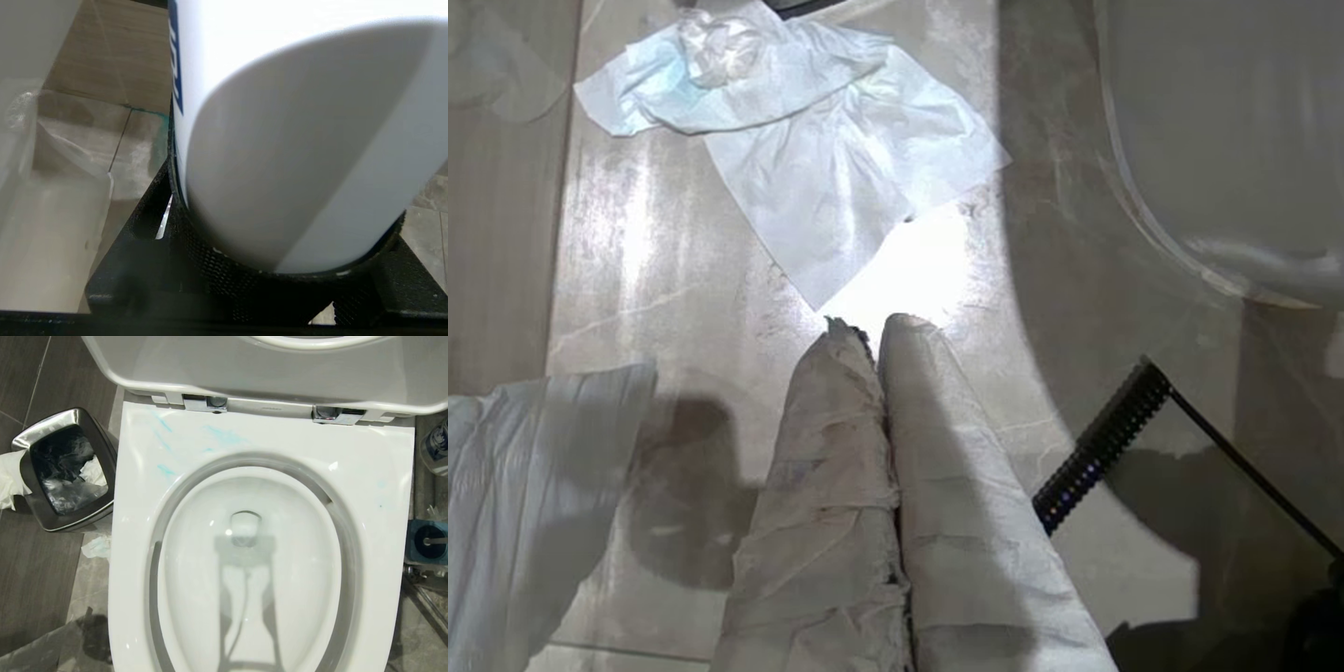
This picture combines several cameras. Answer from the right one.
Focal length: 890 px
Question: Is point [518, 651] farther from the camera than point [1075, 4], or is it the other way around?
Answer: point [1075, 4]

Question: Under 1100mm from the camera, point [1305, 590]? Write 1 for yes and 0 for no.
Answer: 1

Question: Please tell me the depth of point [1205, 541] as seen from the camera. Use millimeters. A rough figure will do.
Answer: 640

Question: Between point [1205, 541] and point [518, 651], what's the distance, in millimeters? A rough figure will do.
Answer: 508

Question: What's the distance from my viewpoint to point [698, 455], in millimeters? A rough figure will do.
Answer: 584

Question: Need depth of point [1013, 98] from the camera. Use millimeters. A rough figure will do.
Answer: 618

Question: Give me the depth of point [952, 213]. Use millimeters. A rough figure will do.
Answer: 611

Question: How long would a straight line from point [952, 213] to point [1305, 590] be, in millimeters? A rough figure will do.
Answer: 368

